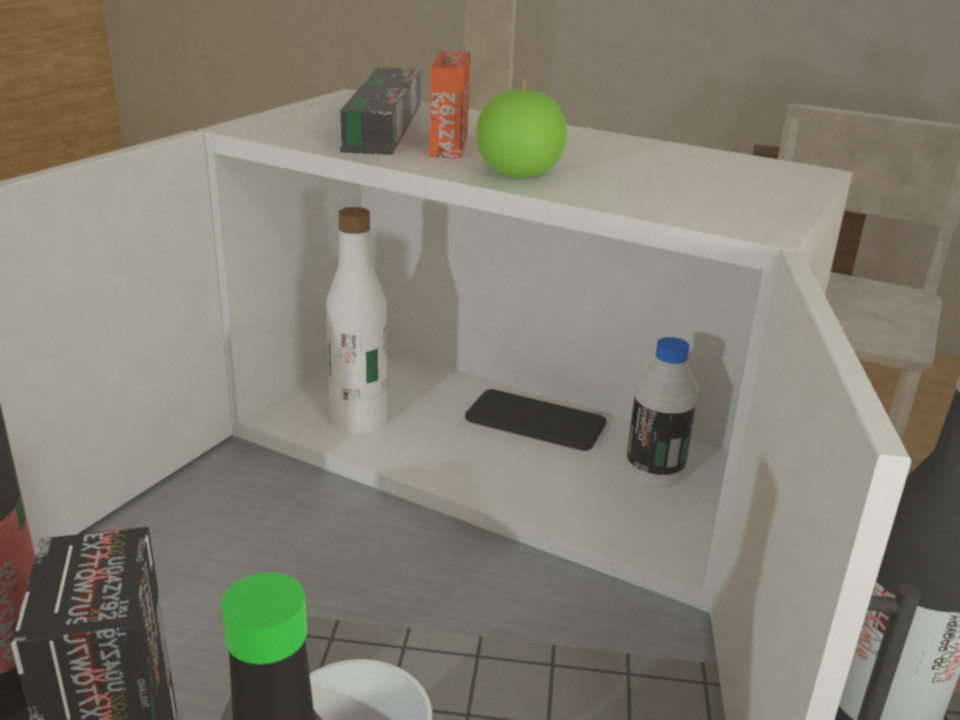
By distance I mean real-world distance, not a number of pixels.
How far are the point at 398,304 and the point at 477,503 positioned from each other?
32.3 cm

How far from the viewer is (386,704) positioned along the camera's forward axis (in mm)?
609

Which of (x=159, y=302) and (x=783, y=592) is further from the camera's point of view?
(x=159, y=302)

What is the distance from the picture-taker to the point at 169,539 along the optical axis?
84.6 centimetres

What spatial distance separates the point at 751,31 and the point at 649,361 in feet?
7.292

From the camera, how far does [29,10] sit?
3.628 meters

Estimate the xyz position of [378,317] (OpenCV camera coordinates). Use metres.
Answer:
(-0.100, -0.042, 0.930)

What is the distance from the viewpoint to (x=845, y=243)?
2.516m

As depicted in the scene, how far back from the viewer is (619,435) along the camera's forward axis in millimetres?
998

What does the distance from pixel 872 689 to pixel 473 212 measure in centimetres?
64.9

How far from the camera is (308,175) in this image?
98.6cm

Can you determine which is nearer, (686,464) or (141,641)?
(141,641)

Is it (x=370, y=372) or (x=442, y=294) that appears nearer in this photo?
(x=370, y=372)

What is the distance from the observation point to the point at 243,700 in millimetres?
355

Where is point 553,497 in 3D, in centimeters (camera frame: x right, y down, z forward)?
(7.0, 13.0, 89.4)

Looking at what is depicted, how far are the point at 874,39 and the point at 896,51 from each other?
0.071 meters

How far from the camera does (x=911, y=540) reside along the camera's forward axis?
22.58 inches
